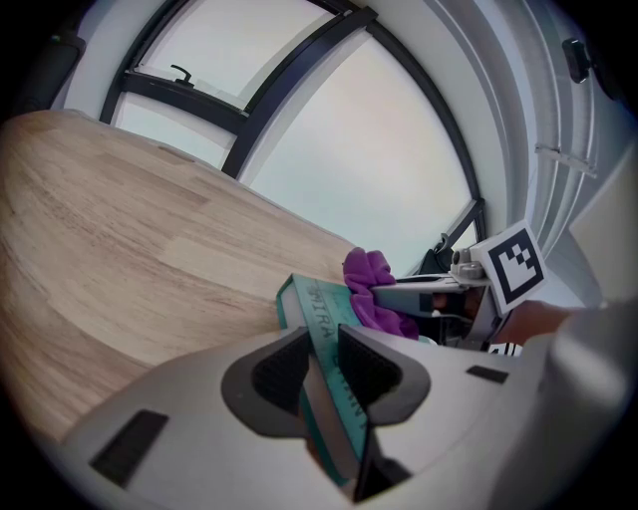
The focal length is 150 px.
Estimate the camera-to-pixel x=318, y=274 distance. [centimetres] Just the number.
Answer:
24
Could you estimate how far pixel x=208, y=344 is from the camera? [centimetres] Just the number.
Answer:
8
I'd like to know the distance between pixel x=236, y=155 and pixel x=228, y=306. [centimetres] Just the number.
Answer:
65
